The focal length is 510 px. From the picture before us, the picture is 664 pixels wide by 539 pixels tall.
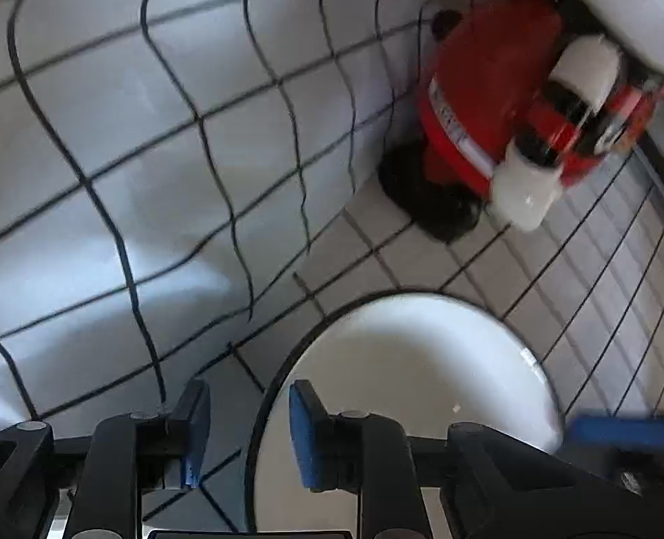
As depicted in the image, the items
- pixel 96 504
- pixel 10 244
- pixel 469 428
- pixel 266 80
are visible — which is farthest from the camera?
pixel 266 80

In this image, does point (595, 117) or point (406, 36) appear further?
point (406, 36)

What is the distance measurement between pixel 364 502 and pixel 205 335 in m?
0.132

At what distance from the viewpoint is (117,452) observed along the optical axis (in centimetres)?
8.0

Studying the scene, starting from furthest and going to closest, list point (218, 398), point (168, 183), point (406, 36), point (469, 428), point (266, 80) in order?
point (406, 36) → point (218, 398) → point (266, 80) → point (168, 183) → point (469, 428)

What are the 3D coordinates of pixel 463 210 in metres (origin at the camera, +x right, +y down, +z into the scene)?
(0.076, -0.033, 0.287)

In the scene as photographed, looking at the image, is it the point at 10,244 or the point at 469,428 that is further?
the point at 10,244

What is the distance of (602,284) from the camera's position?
1.189ft

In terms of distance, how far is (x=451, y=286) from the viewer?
29.3 centimetres

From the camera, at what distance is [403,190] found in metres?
0.288

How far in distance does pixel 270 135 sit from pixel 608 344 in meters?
0.294

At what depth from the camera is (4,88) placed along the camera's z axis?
11.6 cm

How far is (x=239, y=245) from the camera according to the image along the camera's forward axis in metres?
0.189

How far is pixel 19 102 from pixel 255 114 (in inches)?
3.53

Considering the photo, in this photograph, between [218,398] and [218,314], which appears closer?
[218,314]

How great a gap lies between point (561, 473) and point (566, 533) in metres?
0.018

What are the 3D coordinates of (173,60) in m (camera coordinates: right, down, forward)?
(-0.051, -0.070, 0.156)

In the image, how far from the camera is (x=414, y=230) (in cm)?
29.6

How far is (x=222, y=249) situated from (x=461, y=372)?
104 millimetres

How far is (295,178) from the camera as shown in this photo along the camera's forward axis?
0.215m

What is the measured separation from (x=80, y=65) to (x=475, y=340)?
0.170m

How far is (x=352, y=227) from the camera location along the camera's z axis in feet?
0.906

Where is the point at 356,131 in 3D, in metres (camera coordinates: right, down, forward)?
(0.013, -0.069, 0.251)
